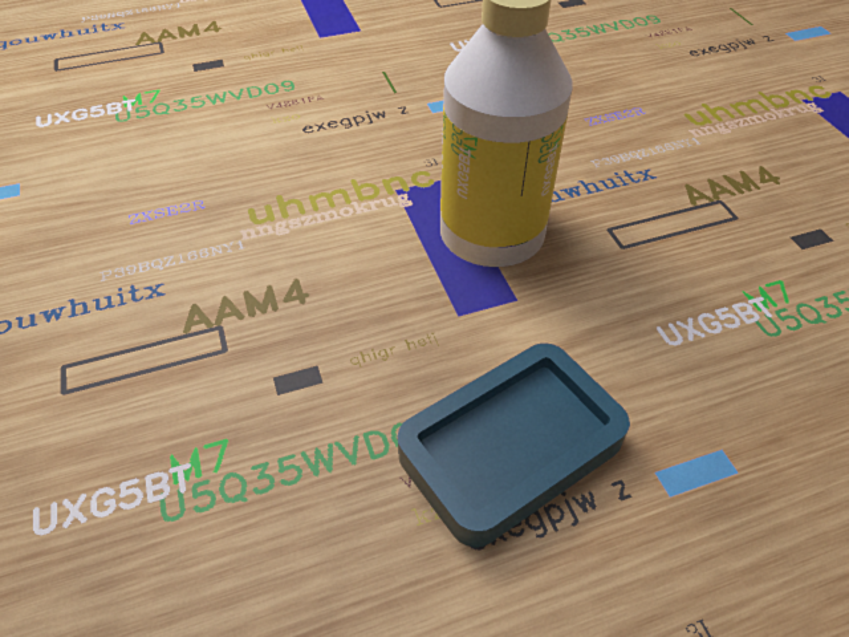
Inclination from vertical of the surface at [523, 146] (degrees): 0
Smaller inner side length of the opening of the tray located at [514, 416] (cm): 4.4
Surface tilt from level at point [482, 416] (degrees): 0
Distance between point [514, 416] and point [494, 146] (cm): 12.7
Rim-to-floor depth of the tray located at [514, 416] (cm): 0.8
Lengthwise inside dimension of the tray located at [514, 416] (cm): 7.6
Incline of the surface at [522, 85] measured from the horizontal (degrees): 57
